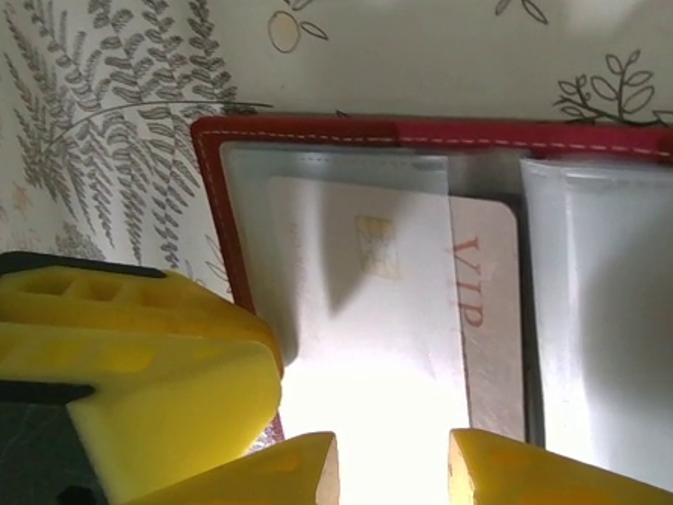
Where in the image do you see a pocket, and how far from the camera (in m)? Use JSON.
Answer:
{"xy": [383, 310], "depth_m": 0.112}

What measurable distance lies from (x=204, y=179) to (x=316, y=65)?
0.144ft

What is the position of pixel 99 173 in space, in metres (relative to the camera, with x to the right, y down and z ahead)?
(-0.076, -0.026, 0.197)

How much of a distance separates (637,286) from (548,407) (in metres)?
0.029

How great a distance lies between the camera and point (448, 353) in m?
0.105

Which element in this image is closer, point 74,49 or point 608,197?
point 608,197

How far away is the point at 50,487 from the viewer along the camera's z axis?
0.332 ft

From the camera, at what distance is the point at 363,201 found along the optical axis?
106 millimetres

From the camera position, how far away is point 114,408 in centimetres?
10.0

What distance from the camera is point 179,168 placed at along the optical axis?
16.0 centimetres

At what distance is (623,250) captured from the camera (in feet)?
0.245

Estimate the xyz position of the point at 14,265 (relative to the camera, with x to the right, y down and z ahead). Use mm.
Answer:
(-75, 3, 143)

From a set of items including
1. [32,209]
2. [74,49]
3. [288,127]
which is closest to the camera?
[288,127]

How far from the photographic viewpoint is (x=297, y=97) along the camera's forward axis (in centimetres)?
11.8

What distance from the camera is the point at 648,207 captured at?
0.233ft

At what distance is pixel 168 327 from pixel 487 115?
0.082m

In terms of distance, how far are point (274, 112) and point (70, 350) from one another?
60 mm
